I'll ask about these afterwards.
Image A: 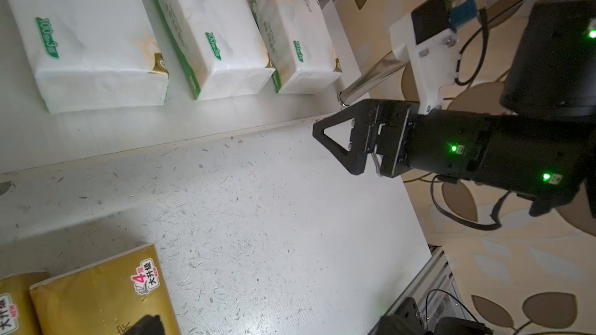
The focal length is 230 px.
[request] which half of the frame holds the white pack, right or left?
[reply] left
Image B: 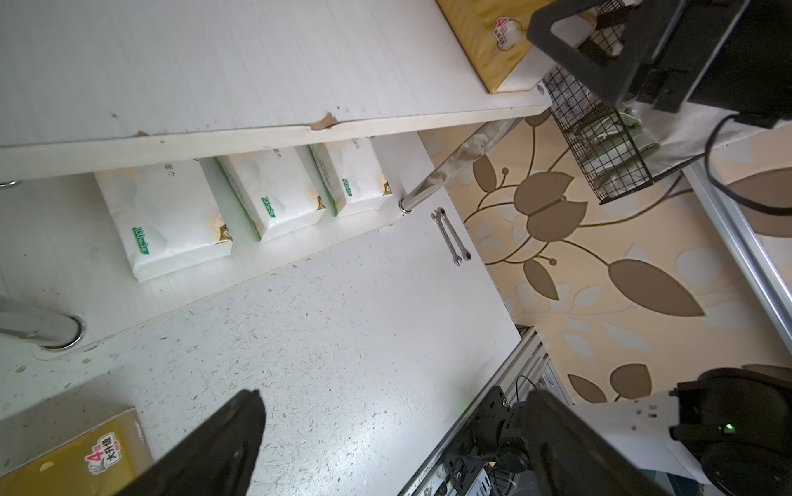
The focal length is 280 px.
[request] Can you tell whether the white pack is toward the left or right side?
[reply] left
